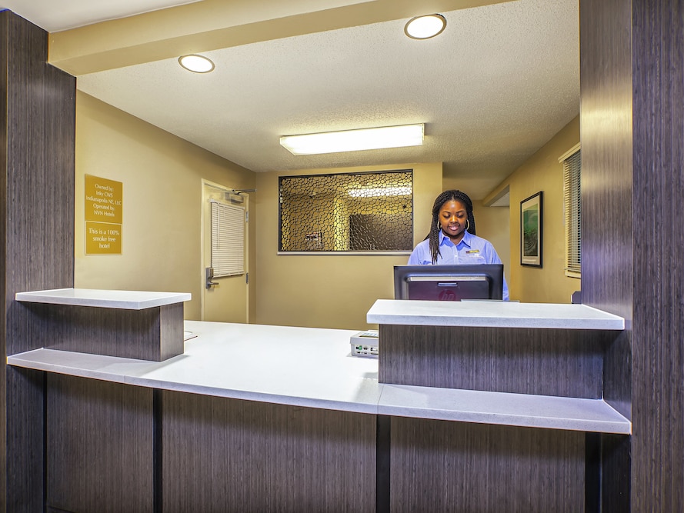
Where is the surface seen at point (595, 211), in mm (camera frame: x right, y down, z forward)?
(784, -139, 1170)

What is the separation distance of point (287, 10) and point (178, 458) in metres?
1.89

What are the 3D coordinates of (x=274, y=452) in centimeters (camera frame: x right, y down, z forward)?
(-27, 77, 143)

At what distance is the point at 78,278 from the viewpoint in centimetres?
227

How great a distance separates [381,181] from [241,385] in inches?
142

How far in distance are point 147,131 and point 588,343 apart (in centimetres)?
322

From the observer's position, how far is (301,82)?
229 centimetres

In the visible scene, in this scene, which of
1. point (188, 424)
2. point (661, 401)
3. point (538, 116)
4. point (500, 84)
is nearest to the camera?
point (661, 401)

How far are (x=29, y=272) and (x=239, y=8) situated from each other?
1.54 meters

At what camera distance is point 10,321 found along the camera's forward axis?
161 cm

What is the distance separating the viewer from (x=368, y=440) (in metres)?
1.34

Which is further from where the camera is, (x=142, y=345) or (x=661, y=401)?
(x=142, y=345)

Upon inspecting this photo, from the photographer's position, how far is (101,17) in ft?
5.40

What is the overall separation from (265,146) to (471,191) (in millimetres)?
4019

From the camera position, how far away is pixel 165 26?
1.58 m

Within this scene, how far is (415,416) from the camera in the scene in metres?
1.05

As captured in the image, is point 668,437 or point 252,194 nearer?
point 668,437

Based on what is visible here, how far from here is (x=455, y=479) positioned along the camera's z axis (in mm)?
1266

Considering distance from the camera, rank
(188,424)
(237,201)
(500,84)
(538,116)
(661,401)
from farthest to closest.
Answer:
(237,201)
(538,116)
(500,84)
(188,424)
(661,401)

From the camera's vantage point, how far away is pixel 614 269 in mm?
1071

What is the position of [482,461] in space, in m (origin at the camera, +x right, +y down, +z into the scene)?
(0.47, 0.69, 1.25)

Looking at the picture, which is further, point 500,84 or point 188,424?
point 500,84

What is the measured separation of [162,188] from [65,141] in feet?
4.08
